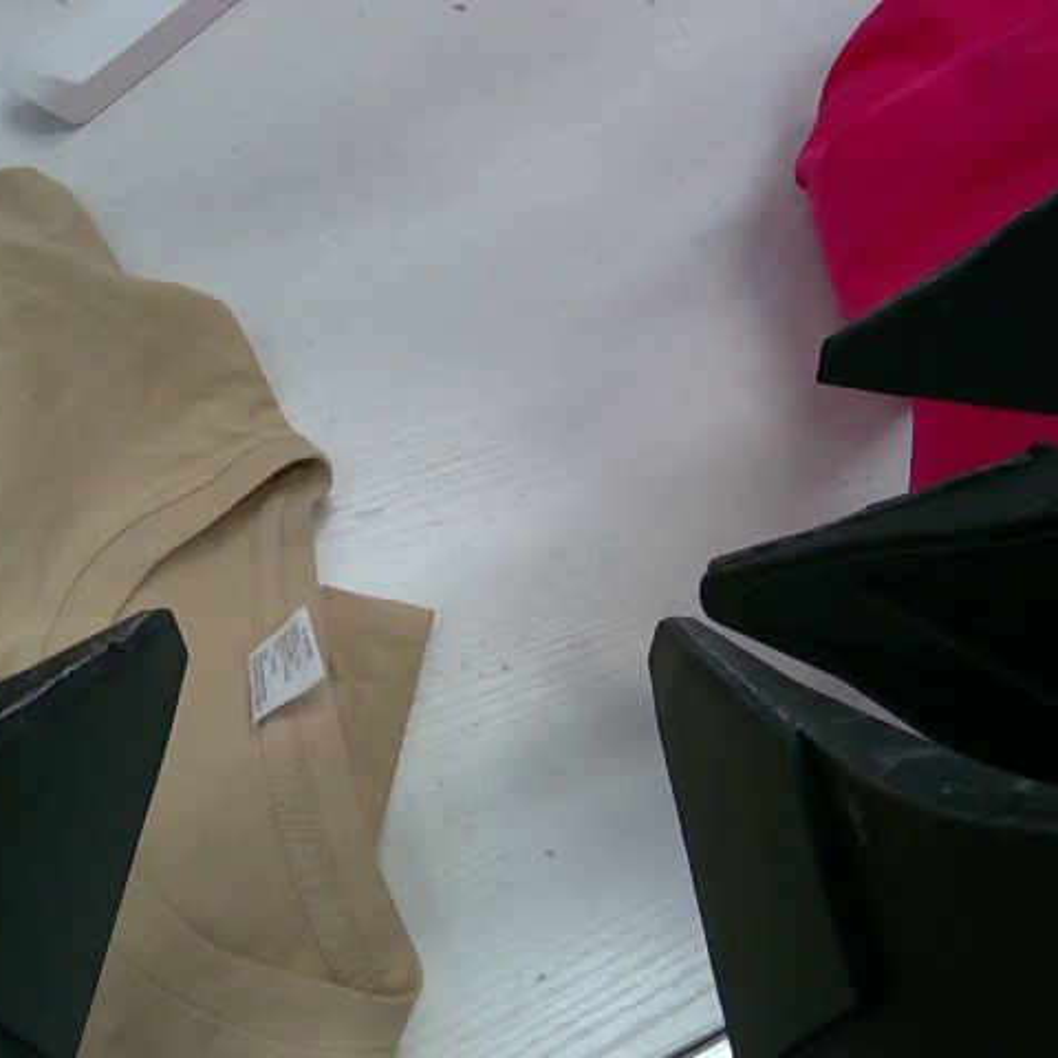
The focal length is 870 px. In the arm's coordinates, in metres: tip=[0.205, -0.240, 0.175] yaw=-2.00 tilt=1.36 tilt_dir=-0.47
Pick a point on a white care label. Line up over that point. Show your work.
White care label: pixel (287, 662)
Going straight down, the gripper lands at: (357, 785)
Offset right in the picture ≈ -0.025 m
Offset up in the picture ≈ 0.040 m
Picture right, in the arm's axes = (cos(yaw), sin(yaw)) = (cos(-2.00), sin(-2.00)) = (-0.416, -0.909)
Picture up, in the arm's axes = (-sin(yaw), cos(yaw)) = (0.909, -0.416)
Move = offset right · picture right + offset up · picture up = -0.025 · (-0.416, -0.909) + 0.040 · (0.909, -0.416) = (0.047, 0.006) m
Goal = tip + move = (0.205, -0.240) + (0.047, 0.006) = (0.252, -0.234) m
Length of the move = √(0.047² + 0.006²) = 0.047 m
Already lined up (within 0.02 m)? 0.047 ≥ 0.02, so no
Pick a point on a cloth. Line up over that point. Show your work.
Cloth: pixel (23, 441)
Going straight down, the gripper lands at: (357, 785)
Offset right in the picture ≈ -0.124 m
Offset up in the picture ≈ 0.115 m
Picture right, in the arm's axes = (cos(yaw), sin(yaw)) = (cos(-2.00), sin(-2.00)) = (-0.416, -0.909)
Picture up, in the arm's axes = (-sin(yaw), cos(yaw)) = (0.909, -0.416)
Move = offset right · picture right + offset up · picture up = -0.124 · (-0.416, -0.909) + 0.115 · (0.909, -0.416) = (0.156, 0.065) m
Goal = tip + move = (0.205, -0.240) + (0.156, 0.065) = (0.361, -0.175) m
Length of the move = √(0.156² + 0.065²) = 0.169 m
Already lined up (within 0.02 m)? 0.169 ≥ 0.02, so no
